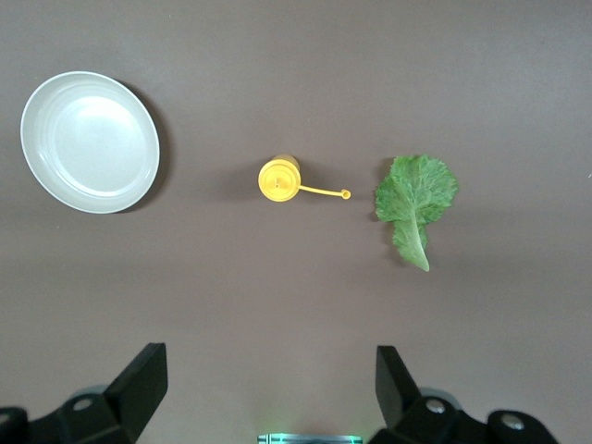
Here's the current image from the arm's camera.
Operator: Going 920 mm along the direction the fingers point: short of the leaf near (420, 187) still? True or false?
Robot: false
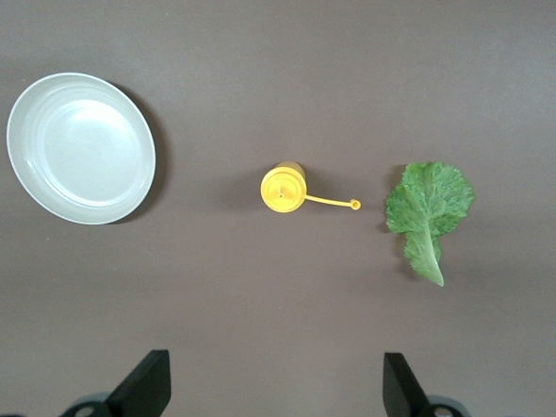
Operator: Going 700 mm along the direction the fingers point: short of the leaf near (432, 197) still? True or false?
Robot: false
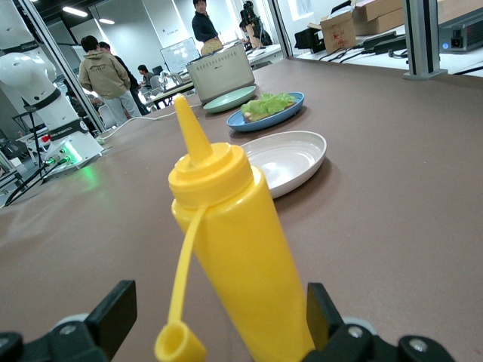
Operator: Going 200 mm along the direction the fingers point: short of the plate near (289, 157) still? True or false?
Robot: true
